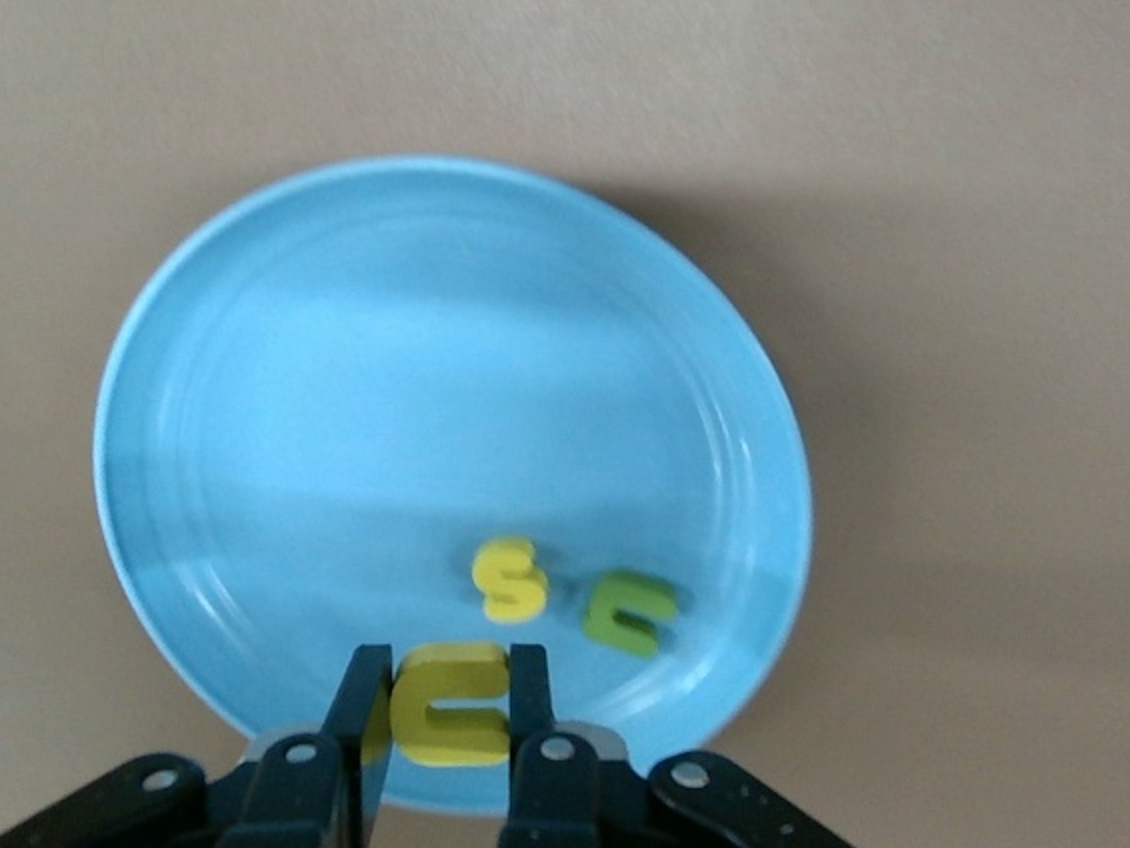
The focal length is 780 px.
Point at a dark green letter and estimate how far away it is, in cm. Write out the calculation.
Location: (629, 611)
Opposite edges: (590, 597), (667, 625)
Size in the image = sqrt((667 - 590)**2 + (625 - 597)**2) = 82 px
Real size ~ 2.5 cm
Depth = focal length * real size / size in the image = 780 * 2.5 / 82 = 23.8 cm
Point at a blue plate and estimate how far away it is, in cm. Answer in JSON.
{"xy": [351, 371], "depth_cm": 22.1}
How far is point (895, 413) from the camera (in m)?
0.21
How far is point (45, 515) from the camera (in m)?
0.26
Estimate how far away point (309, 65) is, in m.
0.20
